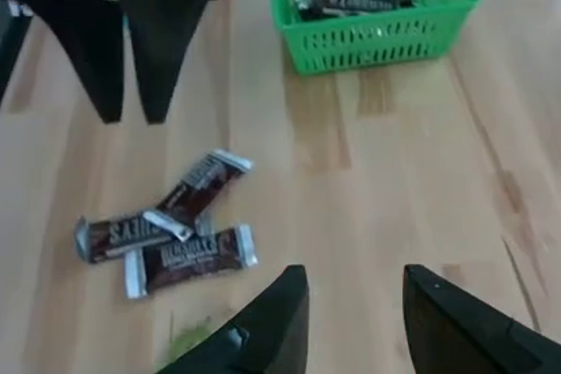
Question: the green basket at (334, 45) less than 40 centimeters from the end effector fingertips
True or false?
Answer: True

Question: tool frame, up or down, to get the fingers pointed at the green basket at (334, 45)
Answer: Up

